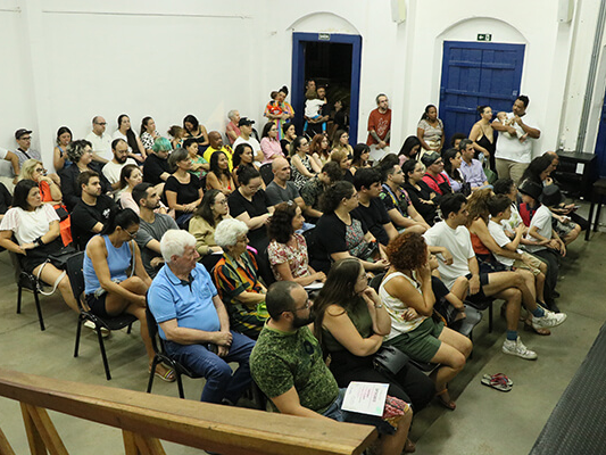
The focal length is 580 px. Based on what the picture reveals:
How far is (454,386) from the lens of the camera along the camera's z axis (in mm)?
4273

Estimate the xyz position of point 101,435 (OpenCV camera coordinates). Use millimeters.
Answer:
(-1247, 1286, 3615)

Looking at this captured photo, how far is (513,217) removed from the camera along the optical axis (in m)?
5.45

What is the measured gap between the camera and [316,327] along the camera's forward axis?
334 centimetres

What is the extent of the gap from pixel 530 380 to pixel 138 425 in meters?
3.73

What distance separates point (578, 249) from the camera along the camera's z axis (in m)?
7.12

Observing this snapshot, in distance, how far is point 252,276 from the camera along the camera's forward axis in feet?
13.2

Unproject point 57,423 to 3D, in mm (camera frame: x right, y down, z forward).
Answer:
(-1559, 1245, 3702)

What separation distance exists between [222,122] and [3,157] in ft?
13.7

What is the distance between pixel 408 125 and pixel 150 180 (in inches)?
185

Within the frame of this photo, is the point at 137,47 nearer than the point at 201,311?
No

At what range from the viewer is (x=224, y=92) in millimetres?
10561

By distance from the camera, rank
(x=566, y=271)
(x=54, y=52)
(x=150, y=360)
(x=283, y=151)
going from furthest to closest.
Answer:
(x=283, y=151) → (x=54, y=52) → (x=566, y=271) → (x=150, y=360)

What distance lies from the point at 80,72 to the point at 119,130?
965 millimetres

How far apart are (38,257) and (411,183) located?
12.2 ft

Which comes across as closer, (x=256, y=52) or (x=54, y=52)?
(x=54, y=52)

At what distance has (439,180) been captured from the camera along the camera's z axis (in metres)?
6.57

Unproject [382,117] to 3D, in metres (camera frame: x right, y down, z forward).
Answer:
(1.34, -1.85, 9.85)

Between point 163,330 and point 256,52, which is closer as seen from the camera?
point 163,330

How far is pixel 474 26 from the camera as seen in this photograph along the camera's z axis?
8971 mm

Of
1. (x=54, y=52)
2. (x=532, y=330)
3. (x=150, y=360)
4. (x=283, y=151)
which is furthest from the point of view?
(x=283, y=151)

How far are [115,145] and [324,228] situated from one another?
10.9ft

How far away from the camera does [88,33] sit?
8.38 meters
